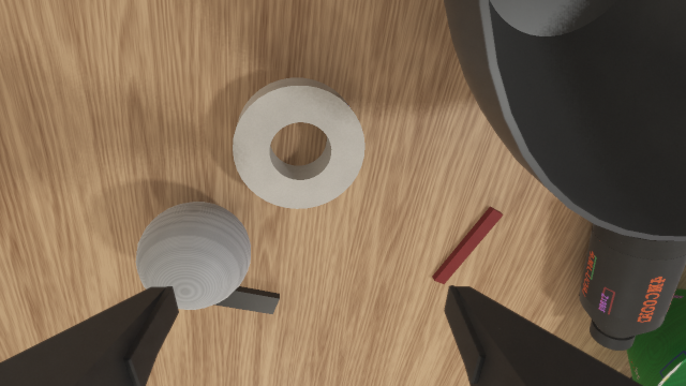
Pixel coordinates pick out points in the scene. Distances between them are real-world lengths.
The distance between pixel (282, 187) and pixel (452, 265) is 0.145 metres.
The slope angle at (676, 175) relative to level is 73 deg.
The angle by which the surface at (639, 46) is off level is 52 deg.
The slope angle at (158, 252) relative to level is 48 deg.
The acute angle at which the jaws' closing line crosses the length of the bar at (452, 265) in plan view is 60 deg.
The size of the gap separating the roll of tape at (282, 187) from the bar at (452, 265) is 0.106 metres.
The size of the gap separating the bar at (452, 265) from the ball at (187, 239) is 0.139 metres.
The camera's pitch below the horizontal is 60 deg.
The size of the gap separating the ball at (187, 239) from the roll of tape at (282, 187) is 0.017 metres.
